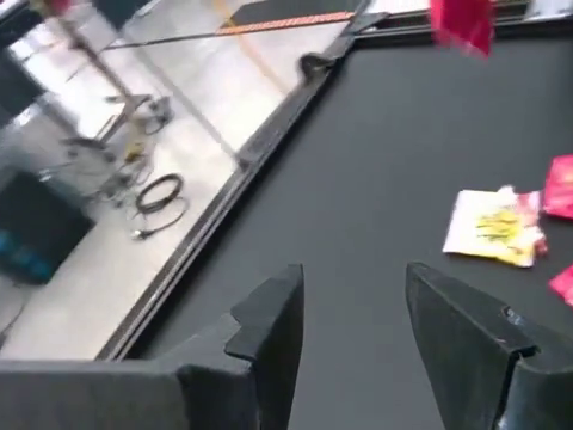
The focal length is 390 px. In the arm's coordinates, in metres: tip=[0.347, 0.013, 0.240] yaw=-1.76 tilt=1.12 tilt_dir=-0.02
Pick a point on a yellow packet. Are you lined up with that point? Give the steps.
Yellow packet: pixel (496, 225)
Going straight down, the gripper lands: below the picture
Error right in the picture ≈ 0.090 m
Error up in the picture ≈ 0.189 m
Picture right, in the arm's axes = (cos(yaw), sin(yaw)) = (cos(-1.76), sin(-1.76)) = (-0.188, -0.982)
Picture up, in the arm's axes = (-sin(yaw), cos(yaw)) = (0.982, -0.188)
Move = error right × picture right + error up × picture up = 0.090 × (-0.188, -0.982) + 0.189 × (0.982, -0.188) = (0.169, -0.124) m
Target = tip + move = (0.347, 0.013) + (0.169, -0.124) = (0.516, -0.111) m
Length of the move = √(0.169² + (-0.124)²) = 0.210 m
Lined up (within 0.02 m)? 0.210 ≥ 0.02, so no
